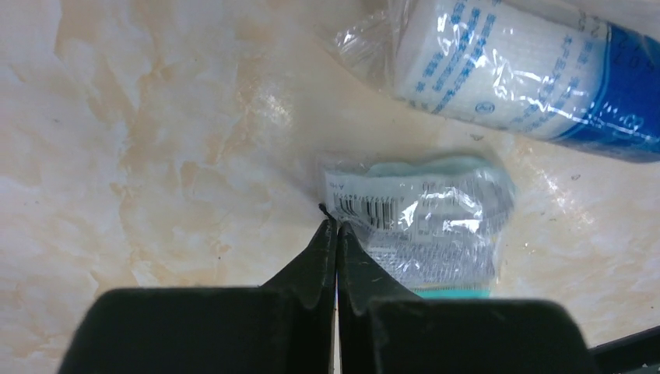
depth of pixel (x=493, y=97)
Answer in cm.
Around 8.3 cm.
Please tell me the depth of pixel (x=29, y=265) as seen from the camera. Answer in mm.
Roughly 181 mm from the viewpoint.
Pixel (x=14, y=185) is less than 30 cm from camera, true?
yep
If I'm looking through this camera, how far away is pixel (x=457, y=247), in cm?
Somewhere near 14.0 cm.
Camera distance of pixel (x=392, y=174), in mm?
It's roughly 129 mm from the lens.
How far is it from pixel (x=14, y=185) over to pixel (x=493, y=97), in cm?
Roughly 19.2 cm in a straight line.
